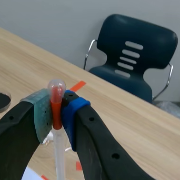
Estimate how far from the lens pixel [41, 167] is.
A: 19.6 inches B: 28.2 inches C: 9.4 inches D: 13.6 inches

D

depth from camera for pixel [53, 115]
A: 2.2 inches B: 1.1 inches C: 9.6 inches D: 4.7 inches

D

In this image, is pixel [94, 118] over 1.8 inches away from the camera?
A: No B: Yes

B

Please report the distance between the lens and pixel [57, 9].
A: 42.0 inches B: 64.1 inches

A

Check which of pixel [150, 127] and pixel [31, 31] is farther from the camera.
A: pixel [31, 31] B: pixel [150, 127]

A

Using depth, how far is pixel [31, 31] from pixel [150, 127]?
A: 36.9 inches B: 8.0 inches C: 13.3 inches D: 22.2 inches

A

